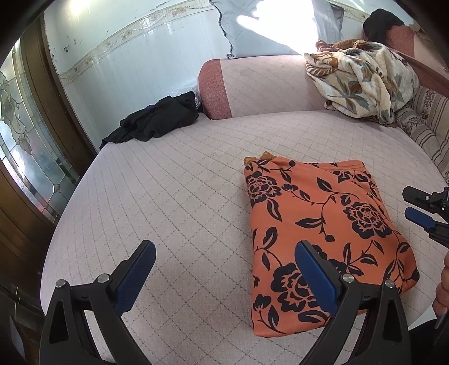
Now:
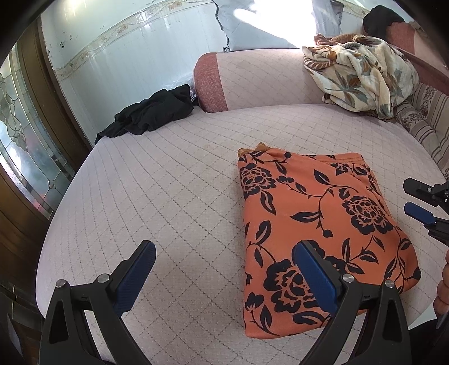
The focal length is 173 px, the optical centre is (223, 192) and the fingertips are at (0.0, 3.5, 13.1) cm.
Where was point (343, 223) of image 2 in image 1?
[344, 228]
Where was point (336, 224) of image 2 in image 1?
[338, 229]
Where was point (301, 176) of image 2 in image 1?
[304, 184]
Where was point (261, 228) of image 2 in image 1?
[267, 234]
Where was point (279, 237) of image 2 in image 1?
[284, 242]
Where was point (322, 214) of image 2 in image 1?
[325, 220]
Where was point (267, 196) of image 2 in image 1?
[273, 204]
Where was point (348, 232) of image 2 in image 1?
[349, 236]
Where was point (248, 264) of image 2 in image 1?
[256, 267]
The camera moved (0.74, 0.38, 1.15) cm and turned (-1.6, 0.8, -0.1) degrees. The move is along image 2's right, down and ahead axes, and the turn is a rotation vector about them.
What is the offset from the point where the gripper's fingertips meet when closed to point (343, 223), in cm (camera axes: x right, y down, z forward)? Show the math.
In image 1: (344, 228)
Lens distortion: too large to triangulate
Depth ≈ 15.3 cm
Right of the camera ≈ 13.1 cm
Down from the camera ≈ 3.3 cm
From the fingertips = (right, down, depth) − fingertips = (13.1, 3.3, 15.3) − (0.0, 3.5, 13.1) = (13.1, -0.2, 2.2) cm
Between the fingers? no
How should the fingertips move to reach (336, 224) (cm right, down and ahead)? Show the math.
In image 1: (338, 229)
Lens distortion: too large to triangulate
Depth ≈ 15.4 cm
Right of the camera ≈ 12.1 cm
Down from the camera ≈ 3.4 cm
From the fingertips = (right, down, depth) − fingertips = (12.1, 3.4, 15.4) − (0.0, 3.5, 13.1) = (12.1, -0.1, 2.3) cm
Between the fingers? no
